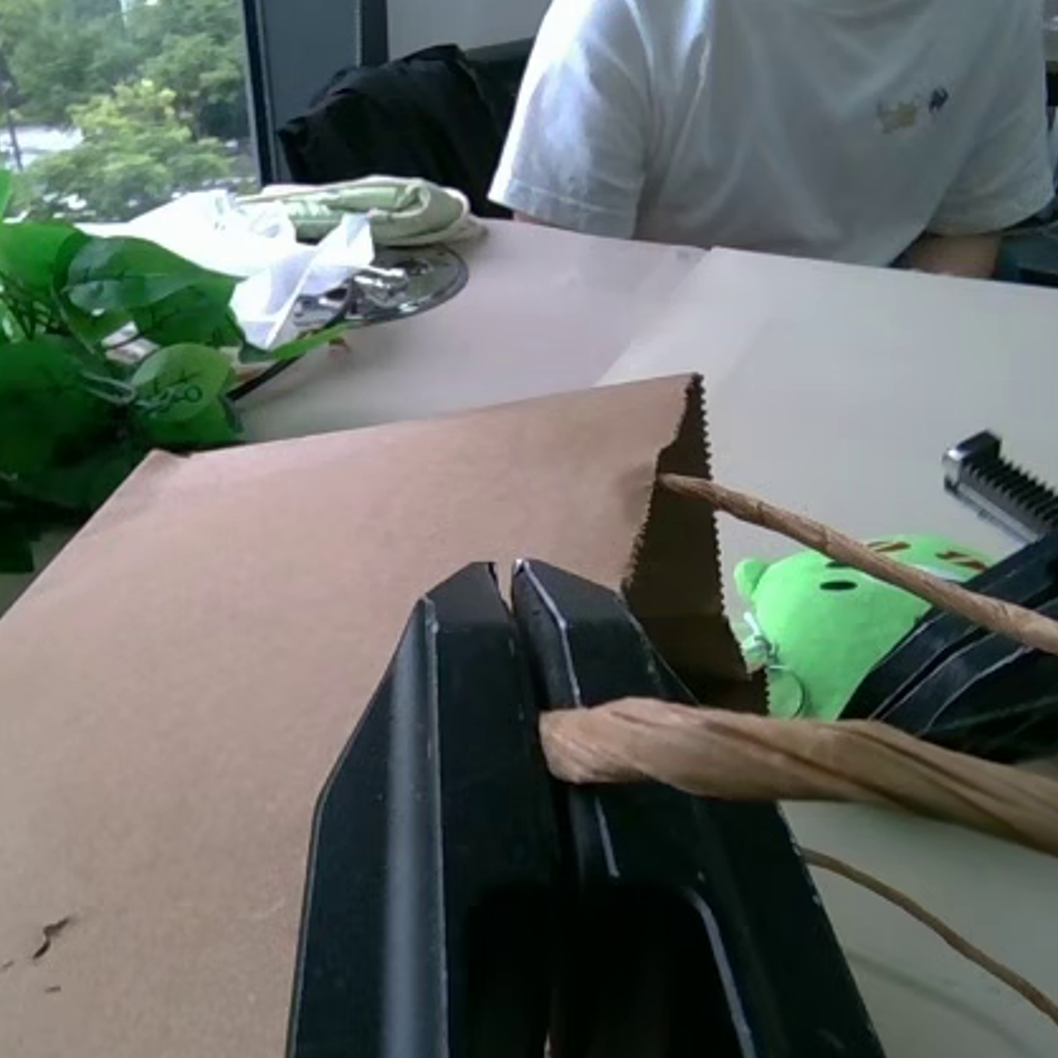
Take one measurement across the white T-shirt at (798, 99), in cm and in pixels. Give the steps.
Actual span ≈ 44.8 cm
Endpoints: (520, 99), (1044, 99)
Span in the image = 1044 - 520 = 524 px
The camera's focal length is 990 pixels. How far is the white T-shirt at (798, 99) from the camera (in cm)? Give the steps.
Distance = focal length × actual span / span in the image = 990 × 44.8 / 524 = 84.6 cm
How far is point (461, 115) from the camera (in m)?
0.889
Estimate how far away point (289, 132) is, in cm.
97.9
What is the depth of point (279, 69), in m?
1.021
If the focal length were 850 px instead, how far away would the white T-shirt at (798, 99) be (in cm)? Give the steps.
Distance = focal length × actual span / span in the image = 850 × 44.8 / 524 = 72.7 cm
